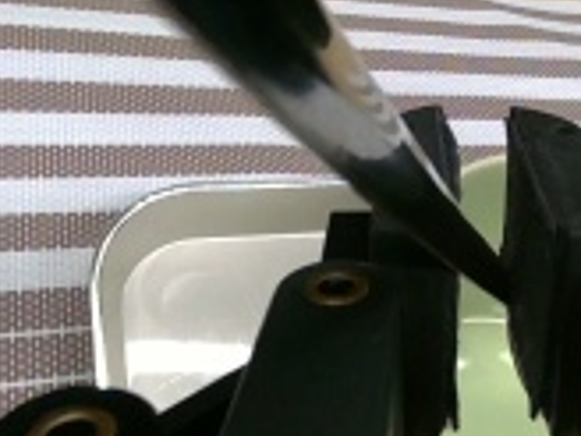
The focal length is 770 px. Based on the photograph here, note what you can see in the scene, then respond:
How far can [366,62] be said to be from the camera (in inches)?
11.27

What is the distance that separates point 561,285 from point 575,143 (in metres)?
0.029

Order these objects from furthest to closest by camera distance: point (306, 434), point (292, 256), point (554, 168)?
point (292, 256)
point (554, 168)
point (306, 434)

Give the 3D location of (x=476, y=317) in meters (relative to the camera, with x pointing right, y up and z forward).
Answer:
(0.059, -0.031, 0.239)

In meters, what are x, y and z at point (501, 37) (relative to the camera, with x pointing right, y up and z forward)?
(0.091, 0.078, 0.320)

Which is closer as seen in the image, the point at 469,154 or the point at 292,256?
the point at 292,256

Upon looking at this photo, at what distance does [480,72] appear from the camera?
0.988 ft

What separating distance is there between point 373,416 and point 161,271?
0.165 metres

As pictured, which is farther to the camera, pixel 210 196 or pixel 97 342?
pixel 210 196

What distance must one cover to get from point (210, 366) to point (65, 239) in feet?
0.172

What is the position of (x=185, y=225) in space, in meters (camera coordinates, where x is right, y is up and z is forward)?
(-0.028, -0.002, 0.223)

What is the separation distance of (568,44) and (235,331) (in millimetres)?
212

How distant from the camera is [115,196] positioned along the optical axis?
231 mm

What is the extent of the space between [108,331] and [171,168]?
0.062m

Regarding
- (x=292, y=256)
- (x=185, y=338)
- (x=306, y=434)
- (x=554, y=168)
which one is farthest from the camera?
(x=292, y=256)

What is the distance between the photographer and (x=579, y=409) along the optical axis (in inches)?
3.30

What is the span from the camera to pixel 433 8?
32.3cm

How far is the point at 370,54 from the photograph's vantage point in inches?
11.38

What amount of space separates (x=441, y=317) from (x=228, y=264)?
0.479 feet

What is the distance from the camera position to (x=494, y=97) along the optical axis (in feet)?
0.971

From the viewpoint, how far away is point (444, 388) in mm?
88

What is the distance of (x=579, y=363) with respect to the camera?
0.082 meters

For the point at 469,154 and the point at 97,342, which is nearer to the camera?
the point at 97,342
